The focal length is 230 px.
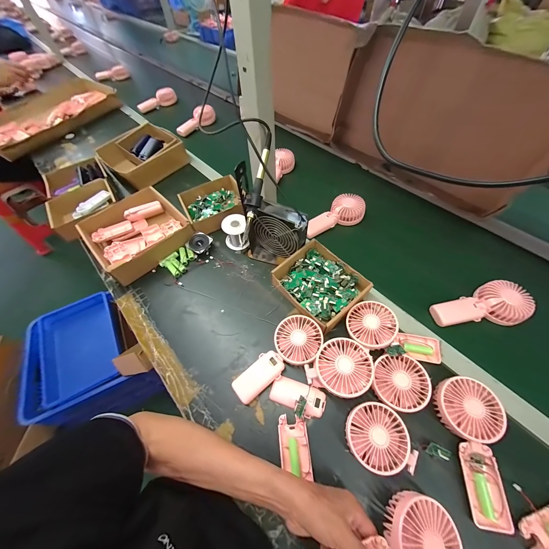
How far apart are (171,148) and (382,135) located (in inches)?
25.73

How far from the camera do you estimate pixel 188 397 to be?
41.8 centimetres

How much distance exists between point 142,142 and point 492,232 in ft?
3.38

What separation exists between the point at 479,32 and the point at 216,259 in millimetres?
2624

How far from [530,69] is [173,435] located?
3.041 feet

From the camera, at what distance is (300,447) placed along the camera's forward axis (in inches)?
14.51

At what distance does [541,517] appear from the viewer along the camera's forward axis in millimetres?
313

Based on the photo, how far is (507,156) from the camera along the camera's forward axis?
546 mm

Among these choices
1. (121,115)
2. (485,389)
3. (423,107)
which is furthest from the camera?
(121,115)

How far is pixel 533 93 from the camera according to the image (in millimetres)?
480

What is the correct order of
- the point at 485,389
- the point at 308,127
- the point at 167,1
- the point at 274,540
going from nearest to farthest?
the point at 274,540
the point at 485,389
the point at 308,127
the point at 167,1

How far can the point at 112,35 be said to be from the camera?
68.05 inches

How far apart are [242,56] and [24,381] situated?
112.9 centimetres

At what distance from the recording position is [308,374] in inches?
15.03

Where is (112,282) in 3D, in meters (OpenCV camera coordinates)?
(-0.386, 0.018, 0.555)

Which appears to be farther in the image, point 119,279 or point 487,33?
point 487,33

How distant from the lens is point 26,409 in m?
0.75

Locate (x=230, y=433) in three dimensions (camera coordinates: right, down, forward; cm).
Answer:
(-7.3, 26.5, 38.7)

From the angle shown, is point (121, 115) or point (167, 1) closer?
point (121, 115)

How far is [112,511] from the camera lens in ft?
0.68

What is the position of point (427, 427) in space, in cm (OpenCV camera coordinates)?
(25.0, 25.1, 38.0)

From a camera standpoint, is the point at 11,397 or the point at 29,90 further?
the point at 29,90

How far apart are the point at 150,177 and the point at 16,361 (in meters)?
0.81
